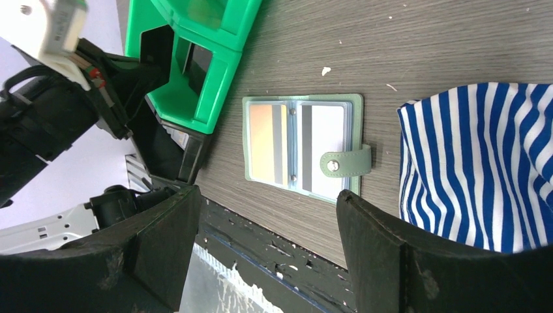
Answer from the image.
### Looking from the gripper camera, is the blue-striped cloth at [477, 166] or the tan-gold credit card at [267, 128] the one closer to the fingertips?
The blue-striped cloth.

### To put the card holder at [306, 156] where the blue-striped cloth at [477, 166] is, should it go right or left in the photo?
Right.

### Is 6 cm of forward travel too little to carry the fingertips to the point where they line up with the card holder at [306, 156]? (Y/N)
Y.

